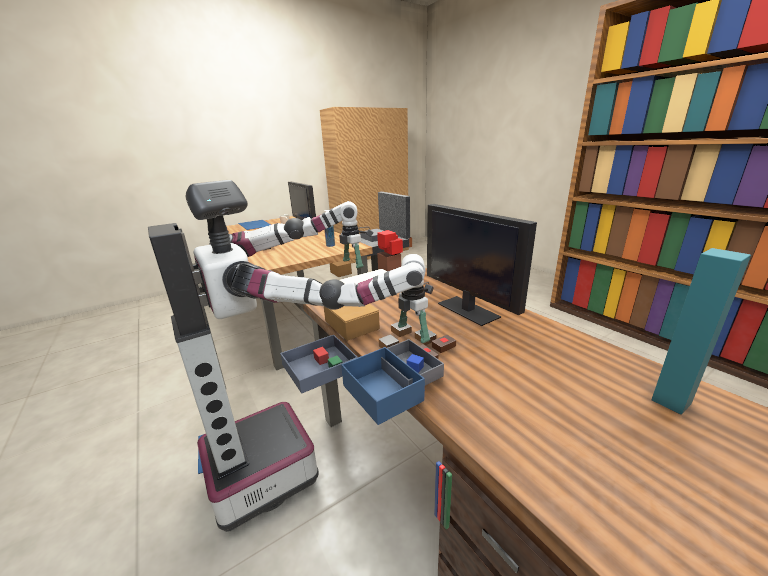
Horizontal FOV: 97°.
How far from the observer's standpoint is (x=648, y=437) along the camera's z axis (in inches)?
33.24

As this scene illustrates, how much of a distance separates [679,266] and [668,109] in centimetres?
99.1

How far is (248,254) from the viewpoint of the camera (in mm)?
1386

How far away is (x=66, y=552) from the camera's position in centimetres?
134.4

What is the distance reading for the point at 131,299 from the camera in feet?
11.701

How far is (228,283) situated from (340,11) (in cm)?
412.6

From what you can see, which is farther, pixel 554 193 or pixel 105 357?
pixel 554 193

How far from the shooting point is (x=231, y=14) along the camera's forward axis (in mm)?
3298

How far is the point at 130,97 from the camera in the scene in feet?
10.116

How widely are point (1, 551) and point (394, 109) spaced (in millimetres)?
4503

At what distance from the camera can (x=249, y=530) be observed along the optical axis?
54.92 inches

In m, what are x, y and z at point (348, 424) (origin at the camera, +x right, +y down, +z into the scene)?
(-0.197, 0.757, 1.900)

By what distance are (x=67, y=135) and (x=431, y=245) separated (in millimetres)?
3422

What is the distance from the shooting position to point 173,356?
2593 millimetres

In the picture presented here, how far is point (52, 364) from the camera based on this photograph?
255.5cm

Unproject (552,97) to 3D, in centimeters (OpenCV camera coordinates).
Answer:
(165.5, -187.1, 336.2)

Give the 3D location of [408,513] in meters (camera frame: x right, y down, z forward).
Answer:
(0.103, 0.944, 1.434)

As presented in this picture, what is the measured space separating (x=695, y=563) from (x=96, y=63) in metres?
4.455

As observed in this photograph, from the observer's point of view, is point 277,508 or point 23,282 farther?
point 23,282

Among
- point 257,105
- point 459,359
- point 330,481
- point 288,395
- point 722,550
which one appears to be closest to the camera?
point 722,550

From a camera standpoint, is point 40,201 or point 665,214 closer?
point 665,214

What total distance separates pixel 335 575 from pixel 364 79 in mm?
4665

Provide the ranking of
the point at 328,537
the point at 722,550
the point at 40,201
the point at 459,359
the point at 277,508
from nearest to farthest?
the point at 722,550 → the point at 459,359 → the point at 328,537 → the point at 277,508 → the point at 40,201
